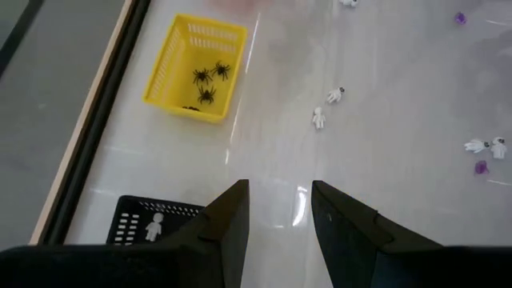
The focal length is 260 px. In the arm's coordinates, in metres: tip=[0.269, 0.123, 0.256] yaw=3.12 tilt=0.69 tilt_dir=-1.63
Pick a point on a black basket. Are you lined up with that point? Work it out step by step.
Black basket: pixel (148, 220)
Where the gripper would land, going straight down: (259, 223)
Error right in the picture ≈ -0.147 m
Error up in the picture ≈ 0.002 m
Picture right, in the arm's axes = (cos(yaw), sin(yaw)) = (cos(3.12), sin(3.12)) = (-1.000, 0.022)
Picture up, in the arm's axes = (-sin(yaw), cos(yaw)) = (-0.022, -1.000)
Move = error right × picture right + error up × picture up = -0.147 × (-1.000, 0.022) + 0.002 × (-0.022, -1.000) = (0.147, -0.005) m
Goal = tip + move = (0.269, 0.123) + (0.147, -0.005) = (0.416, 0.118) m
Length of the move = √(0.147² + (-0.005)²) = 0.147 m
Lined up (within 0.02 m)? 0.147 ≥ 0.02, so no
